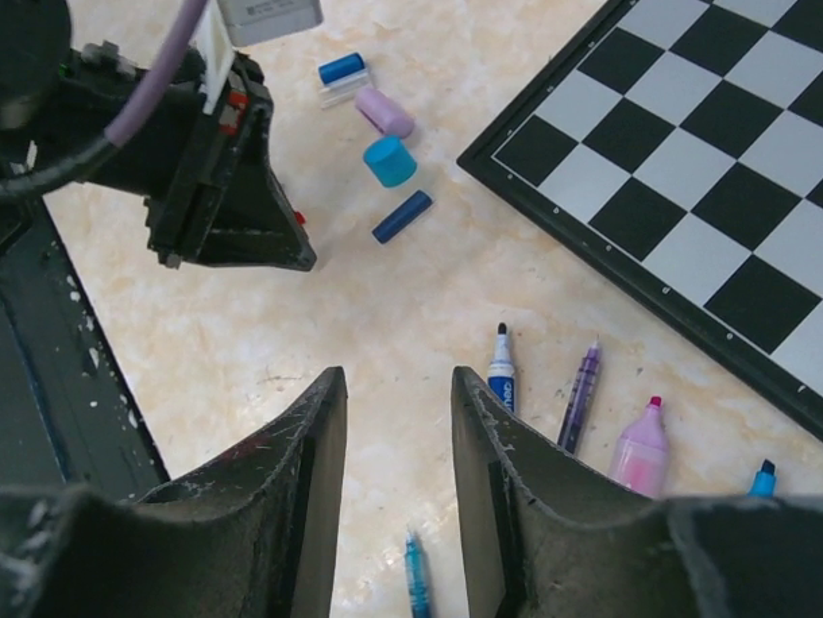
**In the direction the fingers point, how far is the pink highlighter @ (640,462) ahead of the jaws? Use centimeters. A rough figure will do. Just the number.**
4

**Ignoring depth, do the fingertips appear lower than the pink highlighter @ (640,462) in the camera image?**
no

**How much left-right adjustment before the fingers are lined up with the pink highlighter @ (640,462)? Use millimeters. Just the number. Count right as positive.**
+108

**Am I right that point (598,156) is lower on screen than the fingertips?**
no

